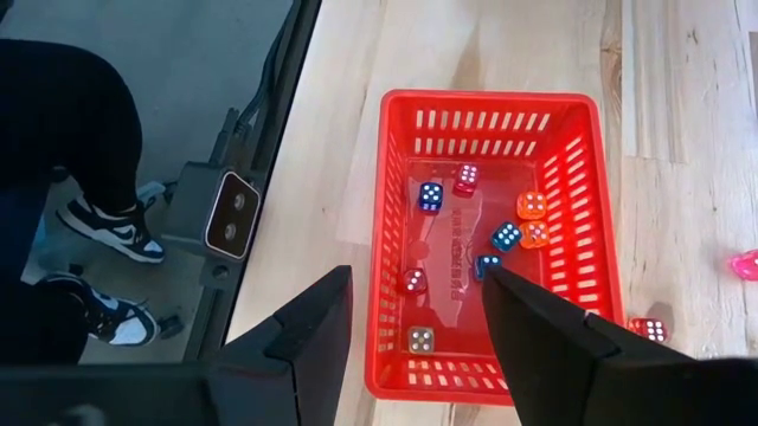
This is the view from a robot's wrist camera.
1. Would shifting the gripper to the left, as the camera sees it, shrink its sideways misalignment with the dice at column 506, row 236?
No
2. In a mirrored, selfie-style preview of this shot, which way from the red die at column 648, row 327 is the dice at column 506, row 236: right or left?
Right
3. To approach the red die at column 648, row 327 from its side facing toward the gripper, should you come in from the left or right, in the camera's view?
Left
